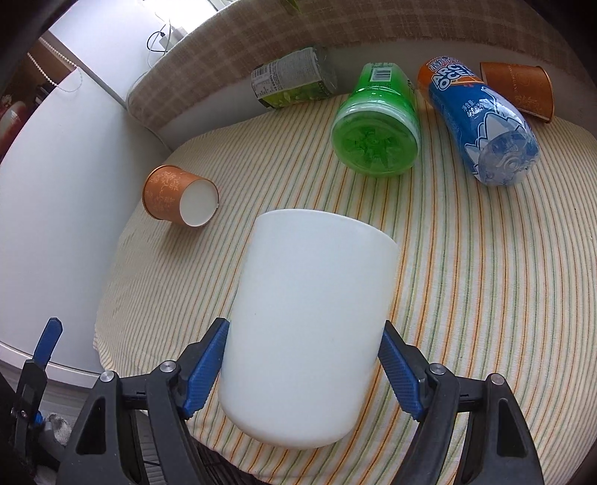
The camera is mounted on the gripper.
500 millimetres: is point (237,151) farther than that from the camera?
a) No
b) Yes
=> a
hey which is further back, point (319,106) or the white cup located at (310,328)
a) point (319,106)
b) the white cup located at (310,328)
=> a
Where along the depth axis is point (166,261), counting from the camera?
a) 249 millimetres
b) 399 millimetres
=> a
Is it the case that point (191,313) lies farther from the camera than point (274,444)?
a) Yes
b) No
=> a
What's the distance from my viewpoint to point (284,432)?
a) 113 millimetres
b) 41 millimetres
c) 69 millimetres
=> c
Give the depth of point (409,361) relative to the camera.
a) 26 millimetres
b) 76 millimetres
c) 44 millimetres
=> b
